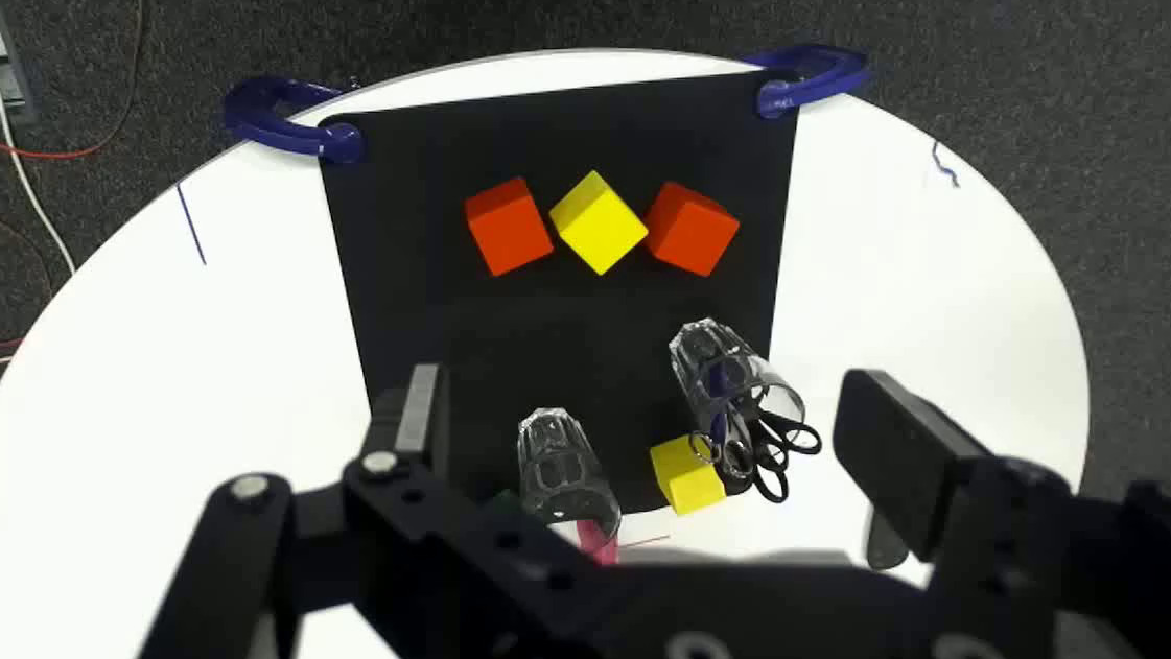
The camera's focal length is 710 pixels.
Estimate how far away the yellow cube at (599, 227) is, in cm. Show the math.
Real size ~ 6.4 cm
Edges: (568, 193), (624, 255)
Apparent size = sqrt((624 - 568)**2 + (255 - 193)**2) = 84 px
Depth = focal length * real size / apparent size = 710 * 6.4 / 84 = 54.1 cm
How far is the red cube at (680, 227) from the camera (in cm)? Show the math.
Real size ~ 6.5 cm
Edges: (649, 211), (724, 249)
Apparent size = sqrt((724 - 649)**2 + (249 - 211)**2) = 84 px
Depth = focal length * real size / apparent size = 710 * 6.5 / 84 = 54.9 cm
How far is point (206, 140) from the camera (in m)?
1.232
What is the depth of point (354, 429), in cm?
65.0
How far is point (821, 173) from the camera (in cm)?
58.8
